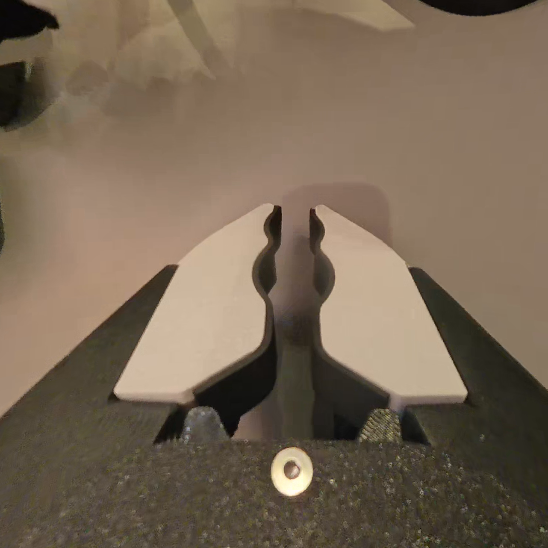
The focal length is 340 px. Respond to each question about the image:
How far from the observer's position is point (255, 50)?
0.586 feet

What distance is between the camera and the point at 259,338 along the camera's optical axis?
7.6cm

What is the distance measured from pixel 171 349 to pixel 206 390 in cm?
1.3

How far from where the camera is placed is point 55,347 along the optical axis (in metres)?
0.18

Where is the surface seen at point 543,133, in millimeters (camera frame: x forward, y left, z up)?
(136, -118, 62)

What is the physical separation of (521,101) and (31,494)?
0.20 m

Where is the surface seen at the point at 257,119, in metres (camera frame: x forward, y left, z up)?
(0.172, 0.008, 0.081)

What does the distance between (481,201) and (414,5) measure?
4.42 inches

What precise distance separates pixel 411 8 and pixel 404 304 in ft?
0.56

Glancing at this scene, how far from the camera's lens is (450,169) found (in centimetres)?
14.4

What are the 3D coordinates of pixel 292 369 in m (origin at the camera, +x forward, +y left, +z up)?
(0.149, -0.009, -0.038)

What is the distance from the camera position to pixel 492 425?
0.06 m

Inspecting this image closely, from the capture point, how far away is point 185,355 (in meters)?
0.07

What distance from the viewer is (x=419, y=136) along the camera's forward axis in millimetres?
150

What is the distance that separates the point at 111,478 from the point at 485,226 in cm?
14.8

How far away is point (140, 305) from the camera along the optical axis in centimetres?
8.5

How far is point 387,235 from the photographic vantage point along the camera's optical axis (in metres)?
0.15
